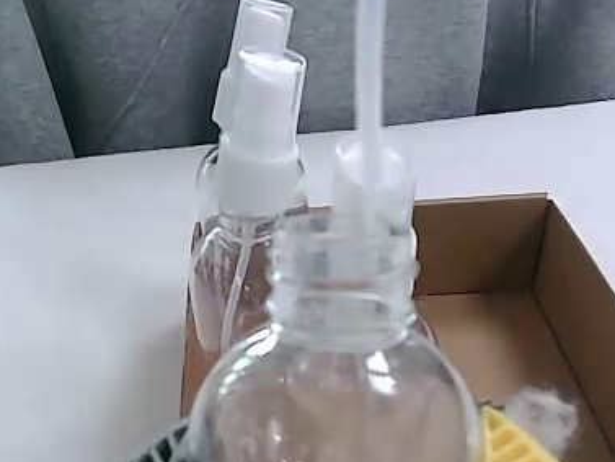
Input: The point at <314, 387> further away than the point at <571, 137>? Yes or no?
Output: No.
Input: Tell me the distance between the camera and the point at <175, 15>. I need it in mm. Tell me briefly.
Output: Close to 503 mm.
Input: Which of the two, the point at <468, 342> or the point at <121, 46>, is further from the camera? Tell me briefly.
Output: The point at <121, 46>, I'd say.
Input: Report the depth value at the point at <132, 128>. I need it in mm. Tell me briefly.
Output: Looks like 549 mm.
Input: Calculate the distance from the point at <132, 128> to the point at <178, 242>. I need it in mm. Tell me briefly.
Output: About 179 mm.
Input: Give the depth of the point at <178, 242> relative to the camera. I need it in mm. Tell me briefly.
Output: About 401 mm.
